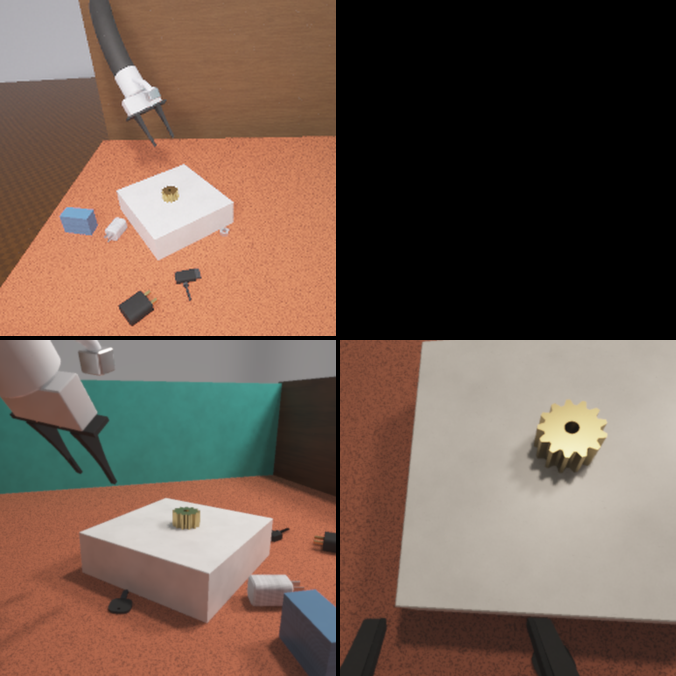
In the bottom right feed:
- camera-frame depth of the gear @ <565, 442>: 208mm
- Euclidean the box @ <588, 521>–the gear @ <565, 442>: 51mm
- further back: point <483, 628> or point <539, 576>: point <483, 628>
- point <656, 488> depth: 223mm
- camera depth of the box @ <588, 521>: 215mm
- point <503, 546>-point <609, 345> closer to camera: point <503, 546>
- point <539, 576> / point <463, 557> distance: 48mm
